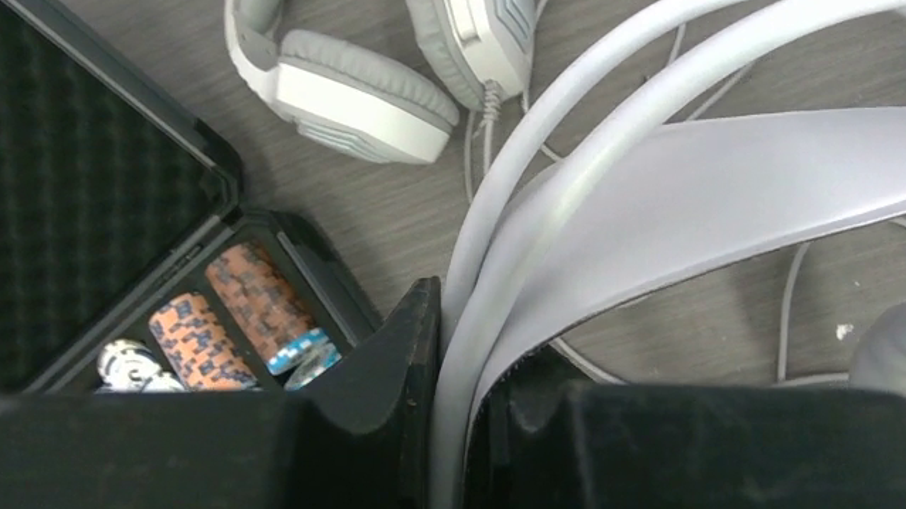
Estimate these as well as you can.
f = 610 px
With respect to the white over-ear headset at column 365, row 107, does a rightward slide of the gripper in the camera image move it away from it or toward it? Away from it
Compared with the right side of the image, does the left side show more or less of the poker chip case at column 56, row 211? More
